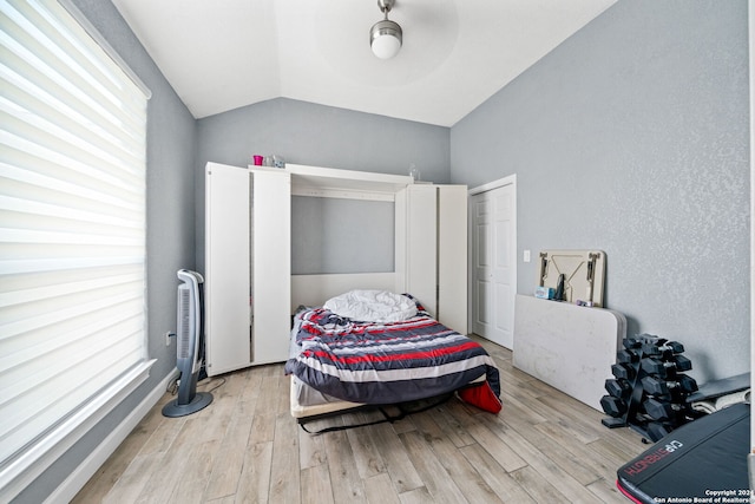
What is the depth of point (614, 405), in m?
1.86
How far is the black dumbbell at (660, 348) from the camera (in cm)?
171.8
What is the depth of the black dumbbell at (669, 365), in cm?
166.4
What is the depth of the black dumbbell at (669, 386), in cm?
163.8
